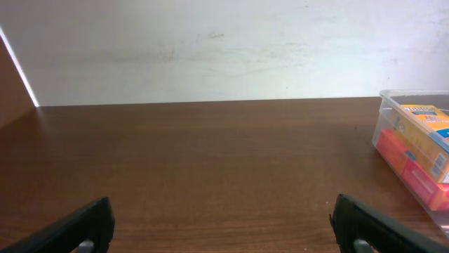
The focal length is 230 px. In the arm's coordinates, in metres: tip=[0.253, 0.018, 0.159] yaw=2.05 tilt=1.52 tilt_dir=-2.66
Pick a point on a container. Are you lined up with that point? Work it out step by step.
Container: at (410, 138)
Spot straight below the gripper: below the picture
Offset right in the picture ≈ 0.264 m
Offset up in the picture ≈ 0.210 m
Picture right, in the arm's axes = (cos(yaw), sin(yaw)) = (cos(2.05), sin(2.05)) = (-0.461, 0.887)
Picture up, in the arm's axes = (-sin(yaw), cos(yaw)) = (-0.887, -0.461)
Move = offset right · picture right + offset up · picture up = 0.264 · (-0.461, 0.887) + 0.210 · (-0.887, -0.461) = (-0.308, 0.137) m
Goal = tip + move = (0.253, 0.018) + (-0.308, 0.137) = (-0.055, 0.155) m
Distance to move = √((-0.308)² + 0.137²) = 0.337 m
Lined up (within 0.02 m)? 0.337 ≥ 0.02, so no
